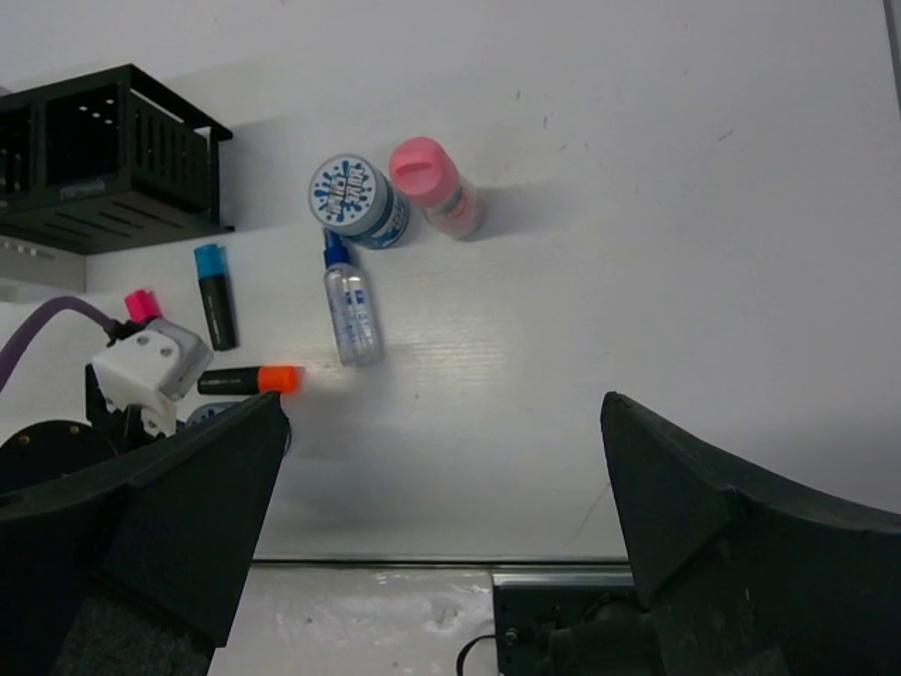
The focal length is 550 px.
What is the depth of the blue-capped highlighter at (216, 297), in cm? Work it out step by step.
Real span ≈ 10.5 cm
Opposite edges: (207, 246), (226, 350)
Apparent span = sqrt((226 - 207)^2 + (350 - 246)^2) = 106 px
Depth = focal length * real span / apparent span = 550 * 10.5 / 106 = 54.5 cm
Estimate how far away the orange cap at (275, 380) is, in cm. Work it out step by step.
Real span ≈ 3.9 cm
Opposite edges: (258, 380), (300, 380)
Apparent span = 300 - 258 = 42 px
Depth = focal length * real span / apparent span = 550 * 3.9 / 42 = 51.1 cm
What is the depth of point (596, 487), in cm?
44.6
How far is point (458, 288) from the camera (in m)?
0.489
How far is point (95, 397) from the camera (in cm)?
37.4
